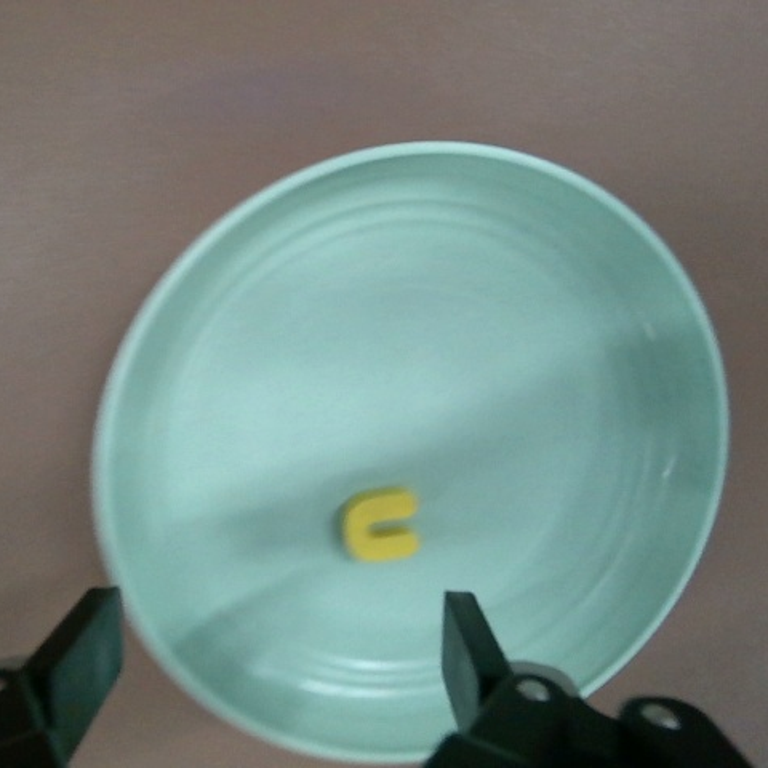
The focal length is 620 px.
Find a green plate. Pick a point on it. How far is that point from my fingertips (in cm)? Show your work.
Where the fingertips would meet: at (286, 611), depth ~ 16.4 cm
Green plate: at (452, 306), depth ~ 19.9 cm
Forward = object depth - fingertip depth = 19.9 - 16.4 = 3.5 cm
Right of the fingertips ~ 5.1 cm
Down from the fingertips ~ -8.6 cm
Total distance = sqrt(forward**2 + right**2 + down**2) = sqrt(3.5**2 + 5.1**2 + (-8.6)**2) = 10.6 cm
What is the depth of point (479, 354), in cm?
20.4
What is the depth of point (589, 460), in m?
0.215
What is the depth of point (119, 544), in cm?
18.1
